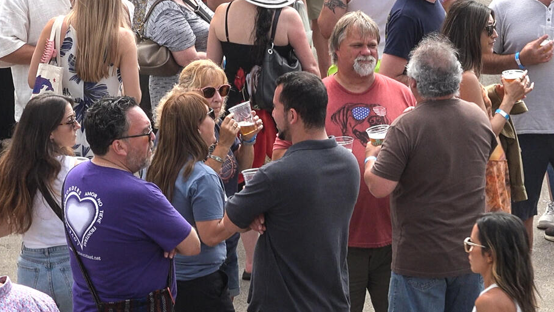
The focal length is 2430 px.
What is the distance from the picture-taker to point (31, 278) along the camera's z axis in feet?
33.4

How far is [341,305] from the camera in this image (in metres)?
9.87

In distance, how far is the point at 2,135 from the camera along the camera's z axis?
17.6 m

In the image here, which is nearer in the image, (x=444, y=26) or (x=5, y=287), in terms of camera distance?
(x=5, y=287)

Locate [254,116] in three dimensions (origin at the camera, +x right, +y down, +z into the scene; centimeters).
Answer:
(-10, -18, 1095)

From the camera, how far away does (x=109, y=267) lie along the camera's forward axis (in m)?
9.25

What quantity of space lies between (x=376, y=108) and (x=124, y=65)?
1.84 m

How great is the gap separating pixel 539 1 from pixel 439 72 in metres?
3.06

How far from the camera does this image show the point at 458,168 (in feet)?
34.0

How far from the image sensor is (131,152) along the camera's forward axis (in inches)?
365

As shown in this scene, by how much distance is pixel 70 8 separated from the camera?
14178 millimetres

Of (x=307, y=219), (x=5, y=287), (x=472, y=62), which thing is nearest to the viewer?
(x=5, y=287)

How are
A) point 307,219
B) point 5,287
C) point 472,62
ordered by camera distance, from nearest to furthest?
point 5,287 < point 307,219 < point 472,62

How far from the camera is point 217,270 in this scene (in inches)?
405

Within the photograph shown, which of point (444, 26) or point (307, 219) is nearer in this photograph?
point (307, 219)

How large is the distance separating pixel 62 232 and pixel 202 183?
0.62m

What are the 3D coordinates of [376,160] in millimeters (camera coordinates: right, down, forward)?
(431, 18, 10486)

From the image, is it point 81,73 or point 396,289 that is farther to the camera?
point 81,73

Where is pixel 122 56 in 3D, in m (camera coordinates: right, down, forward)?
(-0.81, -0.52, 12.64)

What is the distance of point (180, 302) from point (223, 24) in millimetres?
2846

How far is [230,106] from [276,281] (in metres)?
4.04

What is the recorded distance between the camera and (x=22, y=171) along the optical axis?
9.82 meters

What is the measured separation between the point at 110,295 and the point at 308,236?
32.2 inches
